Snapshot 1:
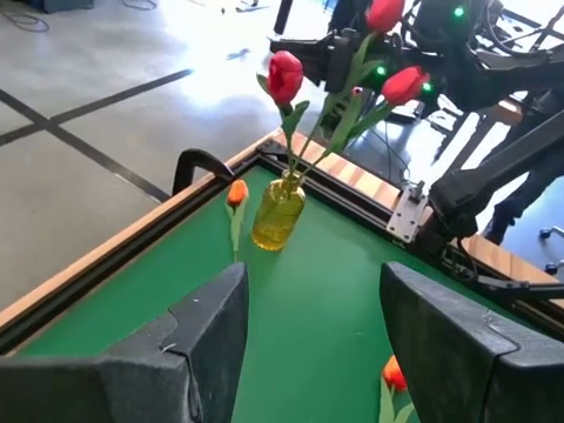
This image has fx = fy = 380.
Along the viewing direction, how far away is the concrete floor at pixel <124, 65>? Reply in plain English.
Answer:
Looks like 2.64 m.
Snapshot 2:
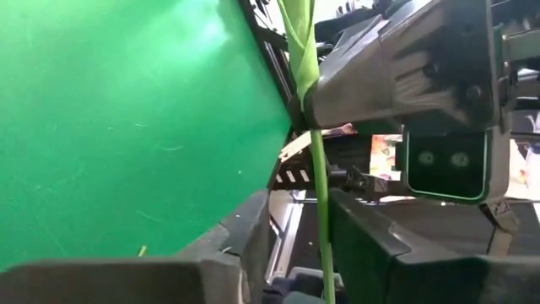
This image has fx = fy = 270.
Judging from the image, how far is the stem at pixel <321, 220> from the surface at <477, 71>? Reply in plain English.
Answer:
Best guess: 0.09 m.
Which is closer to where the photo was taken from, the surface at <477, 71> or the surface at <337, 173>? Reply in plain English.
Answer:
That would be the surface at <477, 71>.
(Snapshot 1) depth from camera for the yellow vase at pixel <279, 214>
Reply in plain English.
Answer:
0.56 m or so.
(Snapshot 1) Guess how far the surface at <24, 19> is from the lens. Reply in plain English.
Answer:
Around 2.69 m.
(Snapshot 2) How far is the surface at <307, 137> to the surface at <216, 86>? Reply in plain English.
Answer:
0.28 m
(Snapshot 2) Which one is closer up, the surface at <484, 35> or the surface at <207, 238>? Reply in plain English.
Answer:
The surface at <207, 238> is closer.
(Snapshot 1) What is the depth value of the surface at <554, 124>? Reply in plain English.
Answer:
Roughly 0.57 m.
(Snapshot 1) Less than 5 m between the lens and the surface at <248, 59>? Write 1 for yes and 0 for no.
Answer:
1
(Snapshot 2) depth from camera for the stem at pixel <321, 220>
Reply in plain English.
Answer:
Approximately 0.10 m.
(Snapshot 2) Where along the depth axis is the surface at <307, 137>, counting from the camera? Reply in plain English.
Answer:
The surface at <307, 137> sits about 0.64 m away.
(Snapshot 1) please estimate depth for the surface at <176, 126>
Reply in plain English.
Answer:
About 2.29 m.
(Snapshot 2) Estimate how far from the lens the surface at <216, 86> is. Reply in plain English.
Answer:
Depth: 0.42 m.
